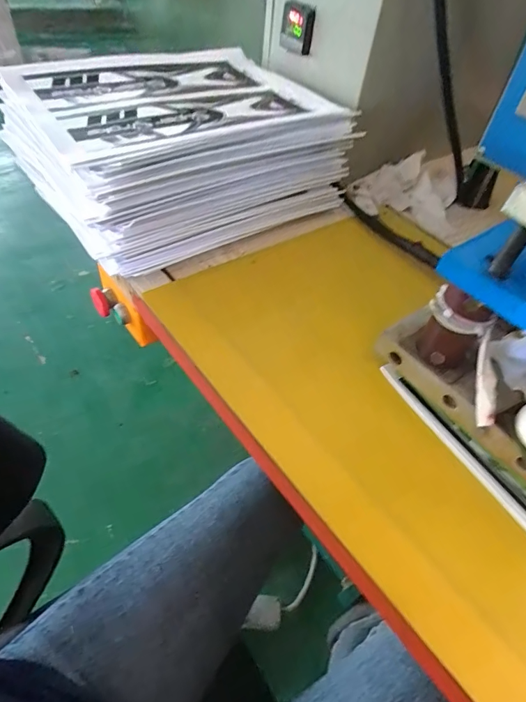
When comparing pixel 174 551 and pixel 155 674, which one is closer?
pixel 155 674

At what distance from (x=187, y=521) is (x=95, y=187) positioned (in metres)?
0.398

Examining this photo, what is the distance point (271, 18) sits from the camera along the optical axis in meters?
0.627

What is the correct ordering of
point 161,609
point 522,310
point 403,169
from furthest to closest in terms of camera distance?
point 403,169 → point 161,609 → point 522,310

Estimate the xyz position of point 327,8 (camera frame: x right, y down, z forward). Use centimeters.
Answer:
(10.1, -53.4, 65.6)

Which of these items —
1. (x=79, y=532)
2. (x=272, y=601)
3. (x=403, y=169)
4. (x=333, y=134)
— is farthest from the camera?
(x=79, y=532)

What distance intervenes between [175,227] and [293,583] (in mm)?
902

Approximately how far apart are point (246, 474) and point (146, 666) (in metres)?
0.236

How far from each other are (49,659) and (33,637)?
0.038m

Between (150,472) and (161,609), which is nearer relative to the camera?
(161,609)

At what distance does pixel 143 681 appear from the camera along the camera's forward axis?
406 millimetres

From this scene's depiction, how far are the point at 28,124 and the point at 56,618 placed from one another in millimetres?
540

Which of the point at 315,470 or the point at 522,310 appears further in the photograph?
the point at 315,470

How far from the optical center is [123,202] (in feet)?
1.248

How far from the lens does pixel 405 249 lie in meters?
0.569

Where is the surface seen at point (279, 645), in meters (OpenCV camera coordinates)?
(0.034, 0.620, 0.868)

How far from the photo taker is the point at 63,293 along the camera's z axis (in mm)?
1551

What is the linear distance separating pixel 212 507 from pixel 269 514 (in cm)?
7.6

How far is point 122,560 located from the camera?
1.637ft

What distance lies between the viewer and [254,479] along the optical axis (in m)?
0.563

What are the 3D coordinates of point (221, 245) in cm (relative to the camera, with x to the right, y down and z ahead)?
(-4.9, -12.6, 50.3)

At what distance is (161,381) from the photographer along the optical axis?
55.59 inches

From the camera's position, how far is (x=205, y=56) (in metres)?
0.594
